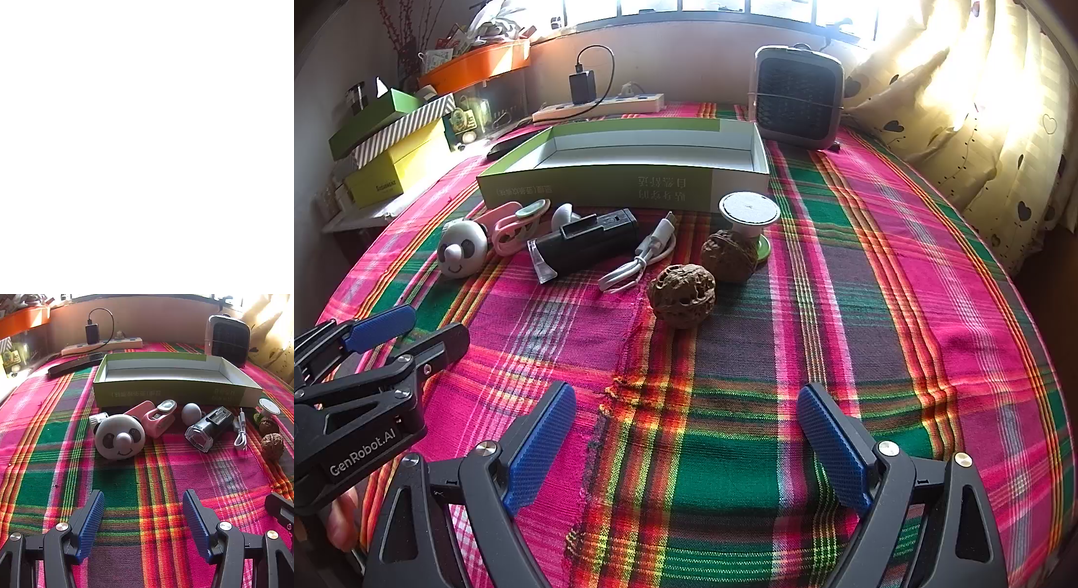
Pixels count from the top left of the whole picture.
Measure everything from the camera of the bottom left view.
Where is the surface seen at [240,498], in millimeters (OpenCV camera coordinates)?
(79, 47, 119)

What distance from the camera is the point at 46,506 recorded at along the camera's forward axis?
0.366ft

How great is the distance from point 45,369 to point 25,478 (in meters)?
0.358

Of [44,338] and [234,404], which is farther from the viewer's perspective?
[44,338]

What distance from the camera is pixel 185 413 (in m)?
0.174

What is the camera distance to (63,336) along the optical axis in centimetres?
52.3

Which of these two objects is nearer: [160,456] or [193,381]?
[160,456]

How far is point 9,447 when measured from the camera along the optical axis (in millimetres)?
158

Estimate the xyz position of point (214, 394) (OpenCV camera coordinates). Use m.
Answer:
(0.089, -0.061, 0.203)

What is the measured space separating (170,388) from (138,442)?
0.088 m

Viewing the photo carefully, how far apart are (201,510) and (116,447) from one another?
8.4 cm

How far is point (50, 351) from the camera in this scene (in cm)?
54.0

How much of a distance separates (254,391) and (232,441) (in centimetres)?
10.0

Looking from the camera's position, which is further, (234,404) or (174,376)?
(174,376)

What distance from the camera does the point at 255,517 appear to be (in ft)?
0.346

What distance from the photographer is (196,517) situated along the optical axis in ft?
0.276

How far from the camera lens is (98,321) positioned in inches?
19.88

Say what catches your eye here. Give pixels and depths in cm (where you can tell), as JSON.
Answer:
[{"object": "panda toy", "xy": [120, 436], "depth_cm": 13.6}, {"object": "grey ball", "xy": [191, 413], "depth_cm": 17.0}, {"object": "white-topped spool", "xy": [267, 406], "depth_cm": 17.3}, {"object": "power strip", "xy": [102, 345], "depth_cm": 43.5}, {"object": "pink clip", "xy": [157, 417], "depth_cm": 16.6}, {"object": "orange tray", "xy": [17, 321]}]
